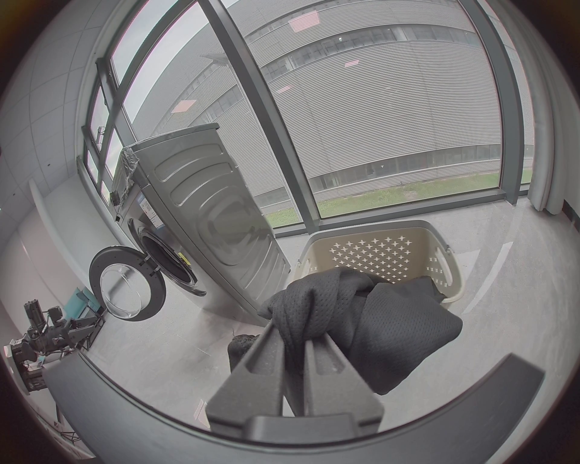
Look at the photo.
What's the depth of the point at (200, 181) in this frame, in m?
0.463 metres
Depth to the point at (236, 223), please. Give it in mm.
587 millimetres
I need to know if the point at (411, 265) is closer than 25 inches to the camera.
Yes
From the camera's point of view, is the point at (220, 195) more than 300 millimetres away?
Yes
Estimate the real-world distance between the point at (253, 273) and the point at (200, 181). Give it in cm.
40.7 centimetres
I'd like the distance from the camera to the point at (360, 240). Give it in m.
0.460 metres
